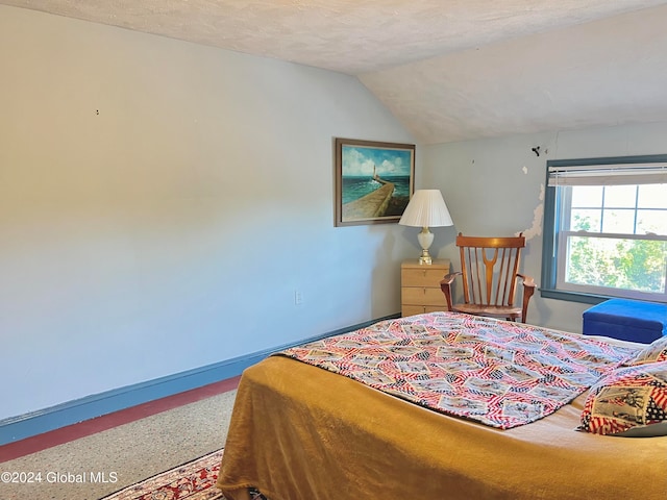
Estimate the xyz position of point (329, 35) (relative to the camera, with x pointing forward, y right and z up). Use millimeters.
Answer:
(2930, -23, 1330)

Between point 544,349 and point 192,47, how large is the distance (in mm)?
2744

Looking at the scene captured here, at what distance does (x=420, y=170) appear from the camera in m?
4.76

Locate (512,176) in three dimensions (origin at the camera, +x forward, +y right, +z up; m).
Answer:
(4.10, 1.55, 0.64)

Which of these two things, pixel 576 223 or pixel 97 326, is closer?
pixel 97 326

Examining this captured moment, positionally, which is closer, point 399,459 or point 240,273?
point 399,459

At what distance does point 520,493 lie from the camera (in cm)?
112

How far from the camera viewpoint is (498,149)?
164 inches

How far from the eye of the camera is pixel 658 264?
11.2 ft

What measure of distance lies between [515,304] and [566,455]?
10.4 ft

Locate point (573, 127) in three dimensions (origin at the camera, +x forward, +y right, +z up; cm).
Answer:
(367, 187, 95)

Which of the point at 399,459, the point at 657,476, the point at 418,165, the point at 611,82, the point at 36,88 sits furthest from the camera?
the point at 418,165

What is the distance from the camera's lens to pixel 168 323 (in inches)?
123

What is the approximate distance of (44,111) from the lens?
8.43 feet

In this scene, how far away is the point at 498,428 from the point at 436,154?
12.0ft

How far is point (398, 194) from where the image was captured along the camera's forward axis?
14.8ft

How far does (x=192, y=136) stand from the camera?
10.3ft

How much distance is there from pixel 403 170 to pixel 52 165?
296cm

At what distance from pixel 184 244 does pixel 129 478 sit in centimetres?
146

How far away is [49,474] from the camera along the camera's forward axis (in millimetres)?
2258

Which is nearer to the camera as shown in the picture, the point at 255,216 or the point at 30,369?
the point at 30,369

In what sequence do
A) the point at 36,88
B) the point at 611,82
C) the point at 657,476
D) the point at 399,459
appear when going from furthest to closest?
the point at 611,82 > the point at 36,88 > the point at 399,459 > the point at 657,476

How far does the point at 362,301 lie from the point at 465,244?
106 centimetres
